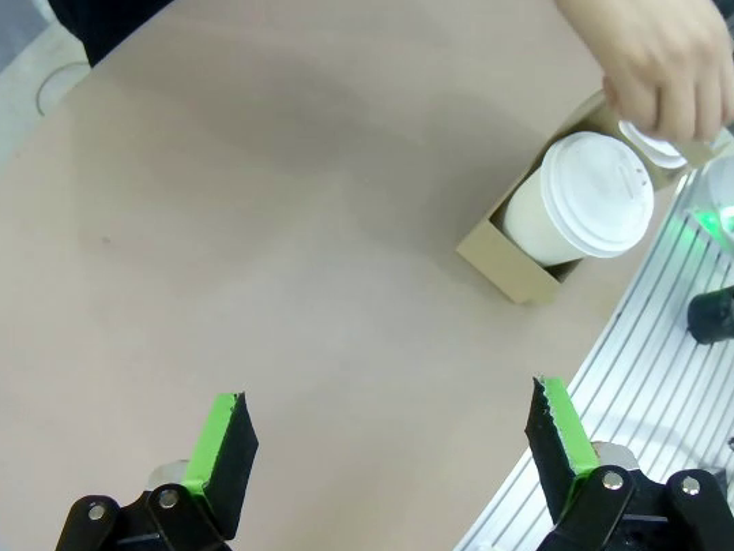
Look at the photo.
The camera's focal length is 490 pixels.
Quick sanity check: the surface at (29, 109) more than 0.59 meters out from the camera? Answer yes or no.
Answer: Yes
